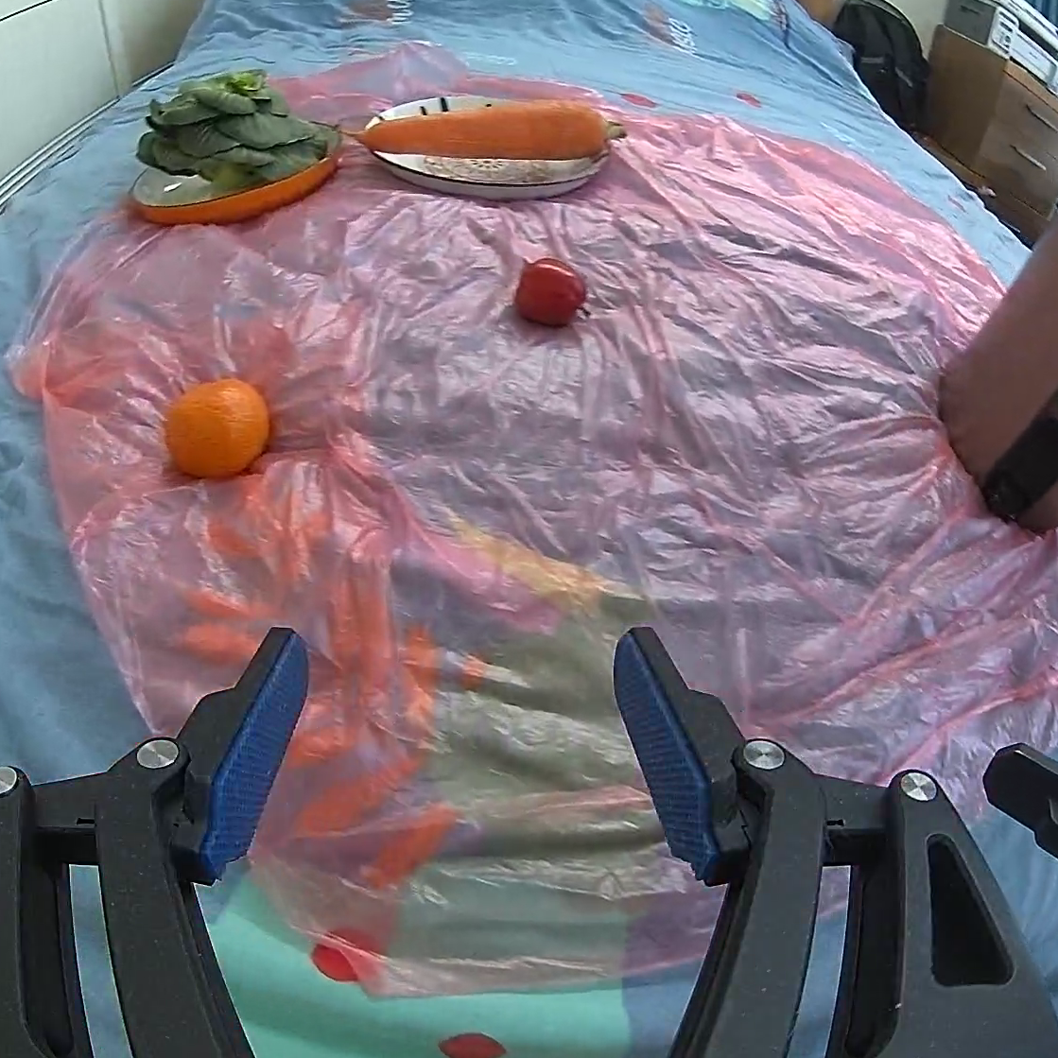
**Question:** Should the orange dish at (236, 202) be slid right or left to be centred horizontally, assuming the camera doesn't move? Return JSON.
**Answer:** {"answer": "right"}

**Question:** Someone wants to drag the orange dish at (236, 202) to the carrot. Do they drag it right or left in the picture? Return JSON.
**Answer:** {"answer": "right"}

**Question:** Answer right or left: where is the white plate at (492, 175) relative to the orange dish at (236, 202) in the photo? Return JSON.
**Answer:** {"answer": "right"}

